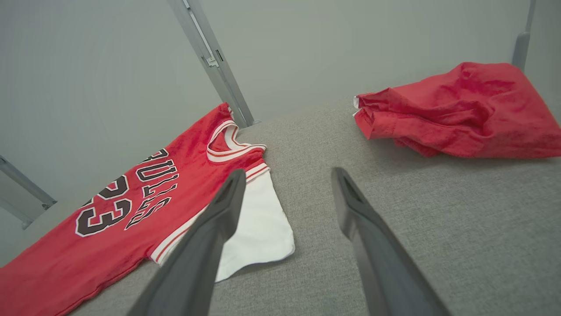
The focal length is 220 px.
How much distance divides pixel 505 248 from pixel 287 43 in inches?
26.62

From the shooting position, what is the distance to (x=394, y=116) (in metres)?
0.198

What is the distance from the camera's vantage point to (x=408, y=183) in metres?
0.204

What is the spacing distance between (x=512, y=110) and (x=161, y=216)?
392mm

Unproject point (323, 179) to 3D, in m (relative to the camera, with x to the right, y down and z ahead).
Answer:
(0.049, 0.025, 0.244)

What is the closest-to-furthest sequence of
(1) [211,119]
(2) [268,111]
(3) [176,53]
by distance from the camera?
1. (1) [211,119]
2. (3) [176,53]
3. (2) [268,111]

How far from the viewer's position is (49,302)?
0.229 metres

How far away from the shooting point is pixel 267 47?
66.7 centimetres

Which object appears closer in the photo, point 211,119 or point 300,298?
point 300,298

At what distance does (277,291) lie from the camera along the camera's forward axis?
0.171 metres

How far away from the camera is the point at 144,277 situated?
225mm

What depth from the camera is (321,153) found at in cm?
28.2

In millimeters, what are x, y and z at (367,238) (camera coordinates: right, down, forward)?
(29, 27, 72)

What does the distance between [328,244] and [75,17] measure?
908mm

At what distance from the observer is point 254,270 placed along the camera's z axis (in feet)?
0.623

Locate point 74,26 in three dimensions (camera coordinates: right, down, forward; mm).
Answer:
(-614, -392, 612)

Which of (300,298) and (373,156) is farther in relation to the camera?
(373,156)

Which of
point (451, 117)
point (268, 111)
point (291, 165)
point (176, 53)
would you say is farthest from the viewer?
point (268, 111)

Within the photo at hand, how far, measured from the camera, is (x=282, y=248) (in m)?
0.190

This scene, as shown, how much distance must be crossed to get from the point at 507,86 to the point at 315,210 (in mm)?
222

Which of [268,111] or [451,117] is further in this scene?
[268,111]

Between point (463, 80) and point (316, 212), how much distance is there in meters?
0.226

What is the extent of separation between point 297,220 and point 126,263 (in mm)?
195
